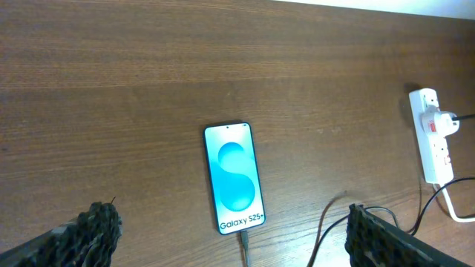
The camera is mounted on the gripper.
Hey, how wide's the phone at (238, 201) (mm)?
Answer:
Best guess: 73 millimetres.
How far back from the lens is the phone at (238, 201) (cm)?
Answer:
Roughly 35.7 centimetres from the viewpoint.
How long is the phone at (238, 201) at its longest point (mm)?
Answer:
Estimated 157 millimetres.
